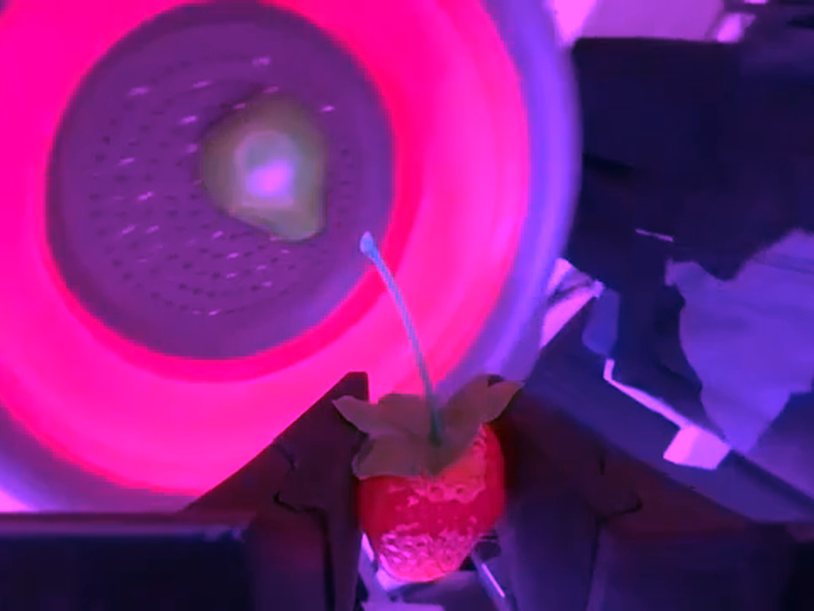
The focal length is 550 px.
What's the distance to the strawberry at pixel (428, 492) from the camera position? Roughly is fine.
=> 8cm.
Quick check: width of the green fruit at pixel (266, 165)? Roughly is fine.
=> 5cm.
